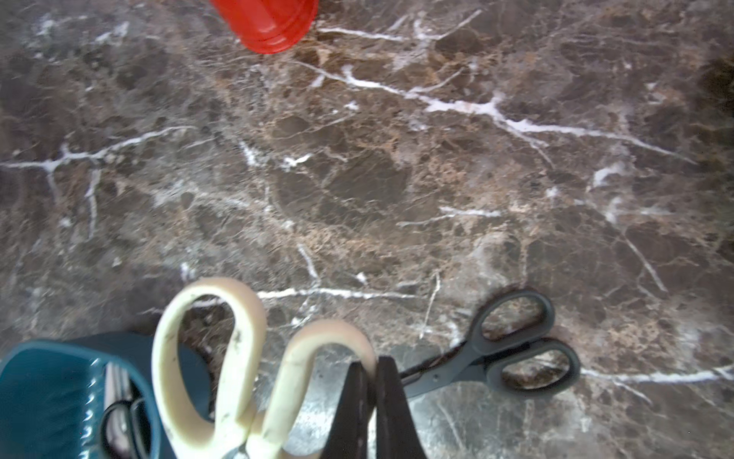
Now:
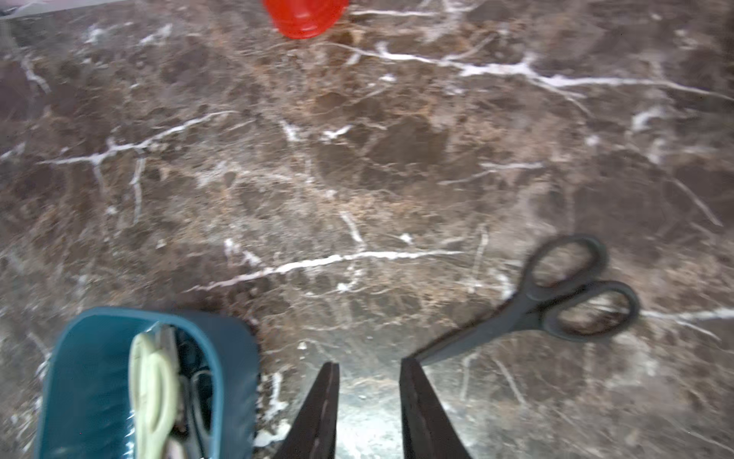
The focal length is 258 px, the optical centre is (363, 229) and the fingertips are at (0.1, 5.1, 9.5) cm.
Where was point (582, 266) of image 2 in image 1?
[530, 321]
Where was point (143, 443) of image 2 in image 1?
out of view
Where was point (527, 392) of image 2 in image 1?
[467, 439]
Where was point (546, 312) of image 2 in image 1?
[490, 366]
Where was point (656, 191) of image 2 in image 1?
[608, 251]
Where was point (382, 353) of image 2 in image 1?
[332, 391]
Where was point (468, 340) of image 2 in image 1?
[413, 386]
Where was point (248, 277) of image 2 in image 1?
[203, 304]
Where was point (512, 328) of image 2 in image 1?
[455, 379]
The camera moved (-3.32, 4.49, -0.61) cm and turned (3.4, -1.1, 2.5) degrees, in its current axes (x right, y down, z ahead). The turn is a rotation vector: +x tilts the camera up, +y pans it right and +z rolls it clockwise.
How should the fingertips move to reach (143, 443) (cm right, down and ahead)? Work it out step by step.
In image 1: out of view, so can't triangulate
Depth by eye ≈ 22.4 cm
Right of the camera ≈ -19.2 cm
Down from the camera ≈ 17.4 cm
From the fingertips = (right, down, depth) - fingertips = (-19.2, 17.4, 22.4) - (0.1, 5.1, 9.5) = (-19.3, 12.3, 12.9) cm
Is that point where the fingertips would close? no
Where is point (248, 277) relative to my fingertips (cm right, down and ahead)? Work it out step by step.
In image 1: (203, 304)
Lens distortion: small
Without the rotation = (203, 304) rotated by (-3.4, 1.1, -2.5) degrees = (210, 327)
Shift in y = 327 - 277 = 50 px
Pixels from centre = 327 - 229 = 98 px
Depth = (focal length * move down - pixels from centre * move ahead) / shift = (258 * 4.49 - 98 * (-0.61)) / 50 = (1158.42 - (-59.78)) / 50 = 1218.2 / 50 = 24.4 cm
Right of the camera ≈ -10.9 cm
Down from the camera ≈ 4.2 cm
From the fingertips = (right, down, depth) - fingertips = (-10.9, 4.2, 24.4) - (0.1, 5.1, 9.5) = (-11.0, -0.9, 14.9) cm
Is that point where the fingertips would close? no
